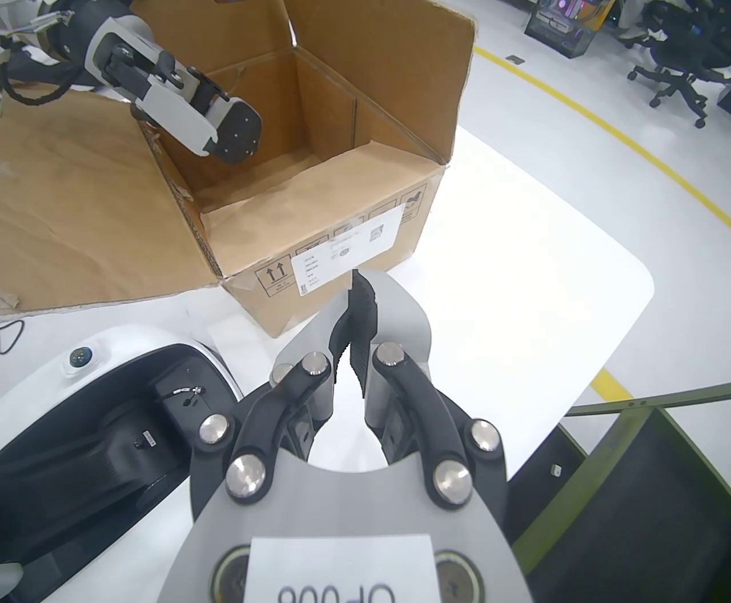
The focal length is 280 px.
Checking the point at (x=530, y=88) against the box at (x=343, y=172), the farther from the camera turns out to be the point at (x=530, y=88).
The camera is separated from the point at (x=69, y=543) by 50.6 centimeters.
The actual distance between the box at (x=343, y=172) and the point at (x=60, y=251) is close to 22.1 centimeters.
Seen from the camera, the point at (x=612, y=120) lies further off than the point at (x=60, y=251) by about 137.7 centimeters.
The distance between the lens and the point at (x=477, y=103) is 154.4 centimeters.
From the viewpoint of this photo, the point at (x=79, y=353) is 57.7 centimeters away.
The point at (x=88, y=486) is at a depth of 51.7 centimeters.
